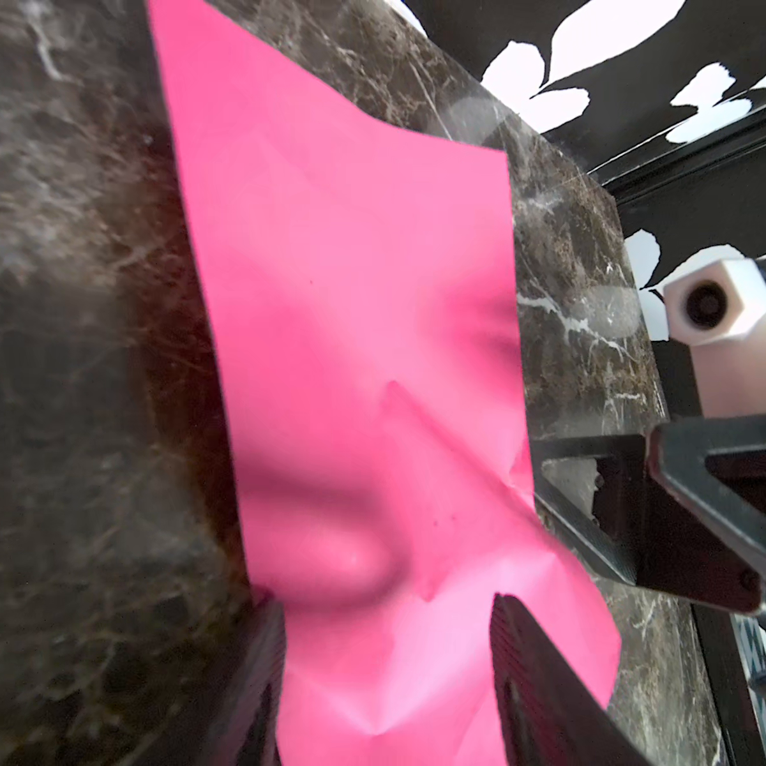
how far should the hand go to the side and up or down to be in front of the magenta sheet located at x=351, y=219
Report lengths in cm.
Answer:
left: 1.0 centimeters, up: 6.6 centimeters
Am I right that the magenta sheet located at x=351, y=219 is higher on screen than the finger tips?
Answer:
yes
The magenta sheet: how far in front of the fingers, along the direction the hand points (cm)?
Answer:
8.8 centimeters
